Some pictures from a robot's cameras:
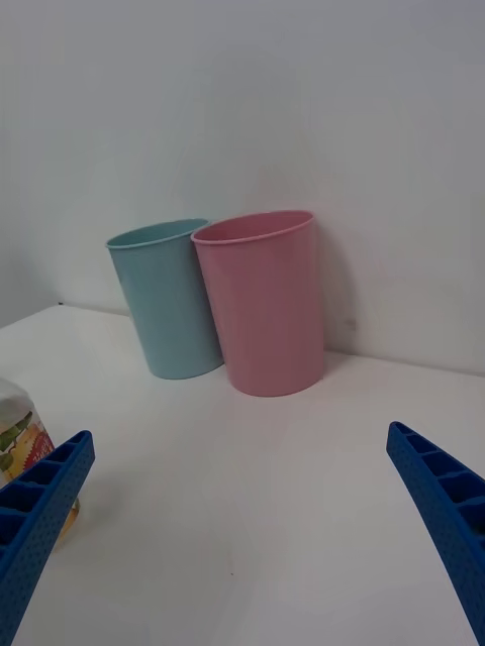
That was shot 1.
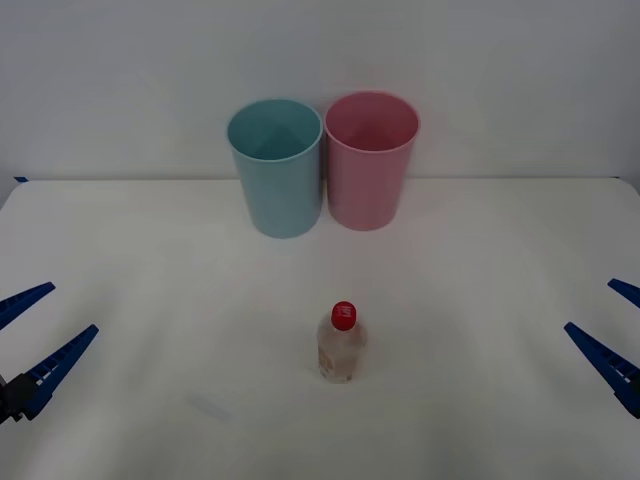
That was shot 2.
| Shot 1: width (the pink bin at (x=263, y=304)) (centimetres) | 14.9 |
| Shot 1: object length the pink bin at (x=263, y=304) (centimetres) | 27.1 |
